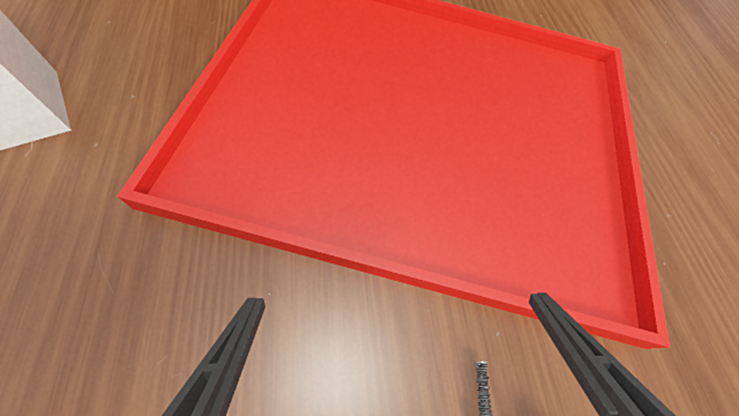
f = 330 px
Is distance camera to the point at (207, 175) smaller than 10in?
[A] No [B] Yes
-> [B] Yes
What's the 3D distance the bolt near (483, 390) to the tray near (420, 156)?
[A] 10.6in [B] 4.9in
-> [B] 4.9in
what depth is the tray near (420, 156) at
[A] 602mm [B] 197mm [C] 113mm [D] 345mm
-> [B] 197mm
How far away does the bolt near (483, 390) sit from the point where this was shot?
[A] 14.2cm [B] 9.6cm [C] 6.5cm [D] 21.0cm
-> [A] 14.2cm
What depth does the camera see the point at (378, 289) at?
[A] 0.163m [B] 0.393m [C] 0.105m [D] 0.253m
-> [A] 0.163m
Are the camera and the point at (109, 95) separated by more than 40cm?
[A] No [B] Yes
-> [A] No
